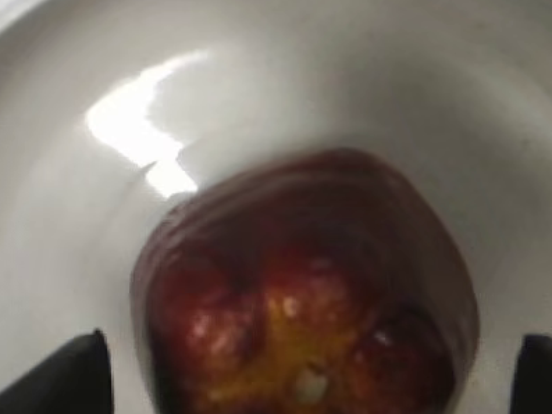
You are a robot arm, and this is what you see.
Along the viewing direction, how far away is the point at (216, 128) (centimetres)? 16.9 cm
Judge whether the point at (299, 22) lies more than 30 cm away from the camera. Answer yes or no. no
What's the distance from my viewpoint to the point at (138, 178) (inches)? 6.7 in
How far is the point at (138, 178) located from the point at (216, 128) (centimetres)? 2.3 cm
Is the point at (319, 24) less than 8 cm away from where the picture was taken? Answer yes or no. no
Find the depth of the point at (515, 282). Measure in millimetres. 171 mm
